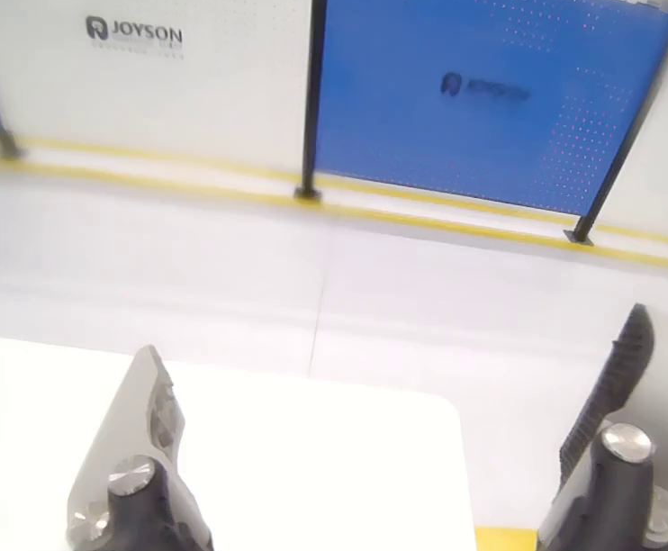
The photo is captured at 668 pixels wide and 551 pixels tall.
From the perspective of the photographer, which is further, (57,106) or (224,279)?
(57,106)

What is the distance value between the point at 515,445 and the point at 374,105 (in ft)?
5.024

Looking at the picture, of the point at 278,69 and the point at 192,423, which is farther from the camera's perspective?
the point at 278,69

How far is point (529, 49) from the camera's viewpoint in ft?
5.874

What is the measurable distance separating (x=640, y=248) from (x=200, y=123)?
2.276 meters

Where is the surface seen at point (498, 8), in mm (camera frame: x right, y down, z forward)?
(643, -1059, 1732)

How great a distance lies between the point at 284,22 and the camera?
1869 millimetres

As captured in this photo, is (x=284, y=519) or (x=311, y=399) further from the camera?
(x=311, y=399)

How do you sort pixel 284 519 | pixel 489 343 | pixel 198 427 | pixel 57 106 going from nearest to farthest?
pixel 284 519
pixel 198 427
pixel 489 343
pixel 57 106

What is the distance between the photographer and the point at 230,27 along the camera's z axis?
74.91 inches

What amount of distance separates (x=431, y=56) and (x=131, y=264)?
1438 mm

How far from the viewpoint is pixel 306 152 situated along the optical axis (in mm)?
2135

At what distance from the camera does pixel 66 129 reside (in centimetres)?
224.7

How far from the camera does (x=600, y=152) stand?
6.472 feet

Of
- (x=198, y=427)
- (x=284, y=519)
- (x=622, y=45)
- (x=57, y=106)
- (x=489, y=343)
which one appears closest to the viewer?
(x=284, y=519)

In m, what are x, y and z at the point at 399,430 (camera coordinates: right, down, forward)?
(0.064, 0.160, 0.427)

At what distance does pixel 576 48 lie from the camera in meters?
1.762

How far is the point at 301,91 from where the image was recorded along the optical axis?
2.009 m

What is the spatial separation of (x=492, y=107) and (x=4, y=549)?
209.5 centimetres

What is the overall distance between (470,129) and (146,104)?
4.807 ft

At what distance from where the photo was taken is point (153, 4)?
1894 mm

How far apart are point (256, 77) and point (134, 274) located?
995 mm

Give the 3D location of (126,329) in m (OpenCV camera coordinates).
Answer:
(-0.639, 0.169, 1.404)
